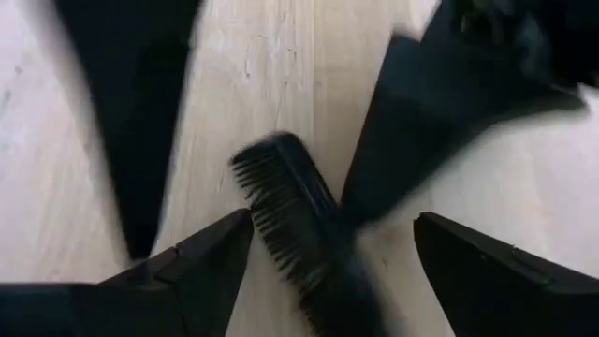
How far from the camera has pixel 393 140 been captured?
0.316ft

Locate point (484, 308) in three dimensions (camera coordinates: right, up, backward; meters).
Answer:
(0.043, -0.033, -0.071)

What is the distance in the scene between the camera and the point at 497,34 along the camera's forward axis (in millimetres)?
84

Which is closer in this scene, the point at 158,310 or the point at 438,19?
the point at 158,310

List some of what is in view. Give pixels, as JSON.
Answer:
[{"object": "small black comb", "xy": [299, 220]}]

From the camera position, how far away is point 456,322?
8.2 cm

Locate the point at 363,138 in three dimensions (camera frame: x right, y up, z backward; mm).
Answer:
(20, 10, -98)

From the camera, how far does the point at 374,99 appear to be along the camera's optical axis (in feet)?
0.312

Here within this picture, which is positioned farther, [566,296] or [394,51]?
[394,51]

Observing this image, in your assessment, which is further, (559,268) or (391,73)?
(391,73)

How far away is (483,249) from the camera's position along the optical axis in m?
0.073

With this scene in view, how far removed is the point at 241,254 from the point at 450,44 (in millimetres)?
88

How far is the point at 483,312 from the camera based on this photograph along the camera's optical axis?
0.071 meters

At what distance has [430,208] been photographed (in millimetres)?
112

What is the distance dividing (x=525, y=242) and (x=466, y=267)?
0.169 feet

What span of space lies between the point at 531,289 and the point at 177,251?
0.076 metres

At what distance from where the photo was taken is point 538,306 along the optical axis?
0.185 ft

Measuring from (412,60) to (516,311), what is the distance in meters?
0.069
